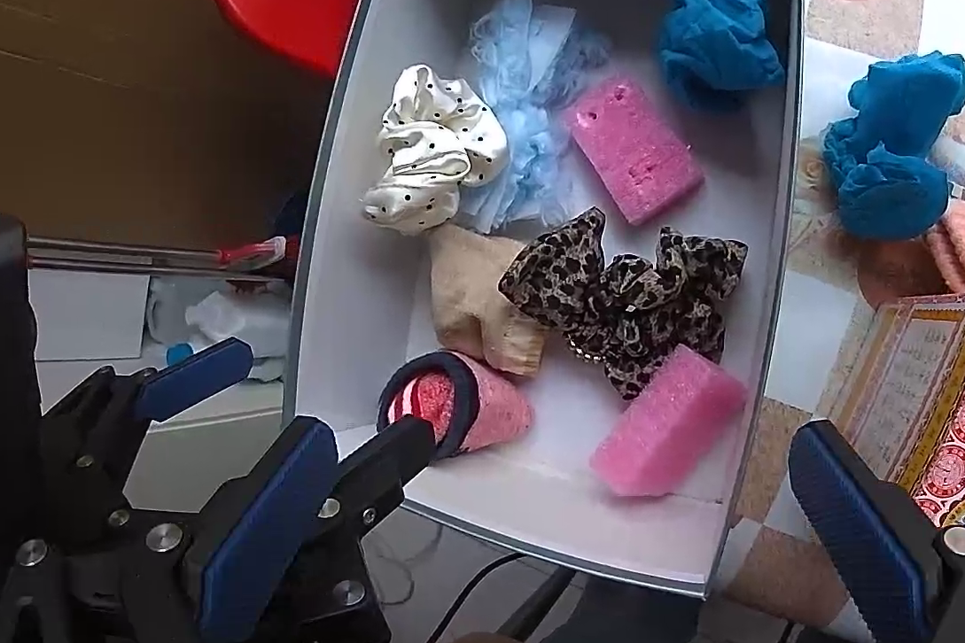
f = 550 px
the pink foam block near (634, 152) width: 4.2 centimeters
line length the blue cloth near (713, 49) to the pink sponge near (665, 432): 16.3 centimeters
larger camera distance the blue cloth near (713, 49) or the pink foam block near (634, 152): The pink foam block
